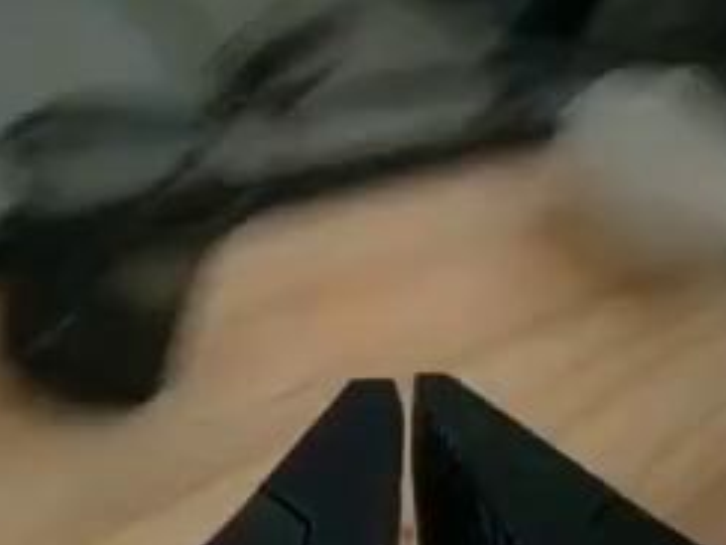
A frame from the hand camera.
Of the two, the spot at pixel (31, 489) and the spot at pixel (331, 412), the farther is the spot at pixel (31, 489).
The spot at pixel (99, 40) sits 221.0 cm from the camera.
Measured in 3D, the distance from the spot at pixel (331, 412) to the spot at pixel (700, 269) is 58.5 cm.
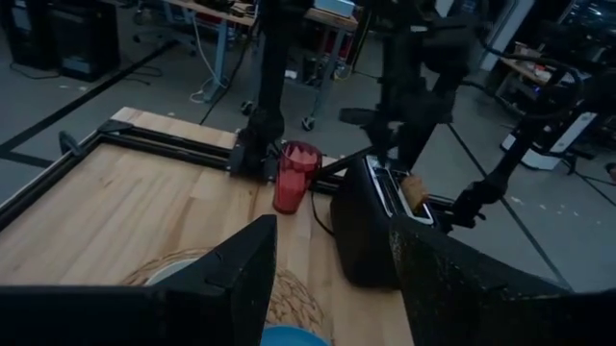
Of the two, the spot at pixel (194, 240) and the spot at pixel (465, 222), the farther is the spot at pixel (465, 222).
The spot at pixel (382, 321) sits 57.3 cm from the camera.
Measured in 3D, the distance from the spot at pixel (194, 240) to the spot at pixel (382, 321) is 38.5 cm.
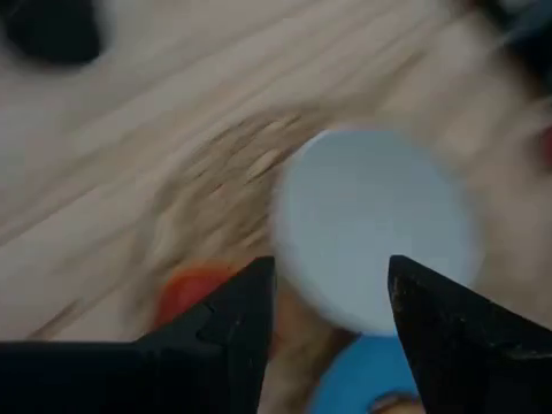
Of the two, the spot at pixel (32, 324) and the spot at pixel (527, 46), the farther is the spot at pixel (527, 46).
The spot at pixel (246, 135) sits 33.1 cm from the camera.
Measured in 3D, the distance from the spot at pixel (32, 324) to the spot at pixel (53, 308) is 1.5 cm.
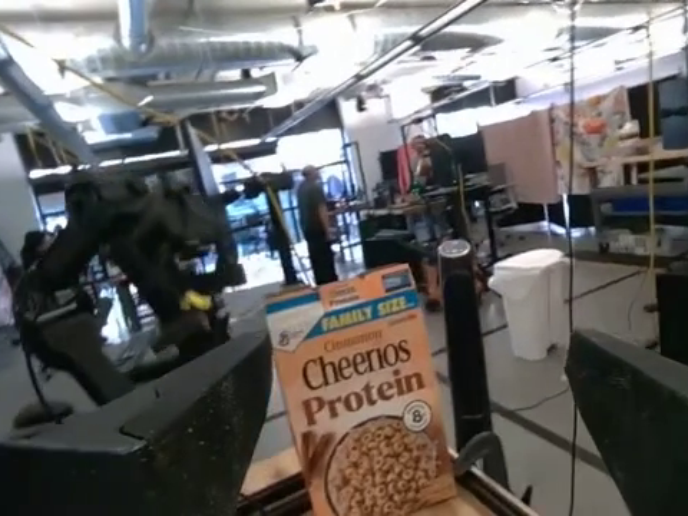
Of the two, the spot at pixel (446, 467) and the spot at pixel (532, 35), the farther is the spot at pixel (532, 35).
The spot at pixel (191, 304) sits 51.4 cm from the camera.
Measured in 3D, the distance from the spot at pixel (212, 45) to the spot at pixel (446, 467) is 457.2 cm.
